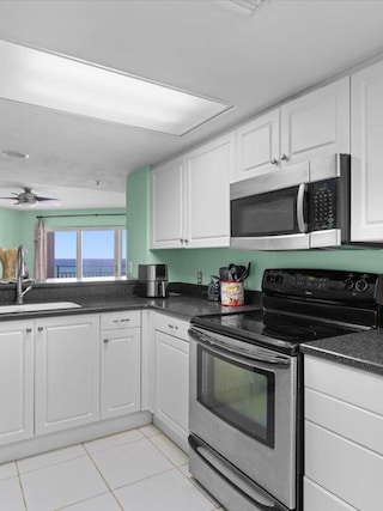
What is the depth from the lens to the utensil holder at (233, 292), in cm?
253.5
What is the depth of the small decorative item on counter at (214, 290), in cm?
284.7
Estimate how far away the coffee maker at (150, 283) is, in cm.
307.4
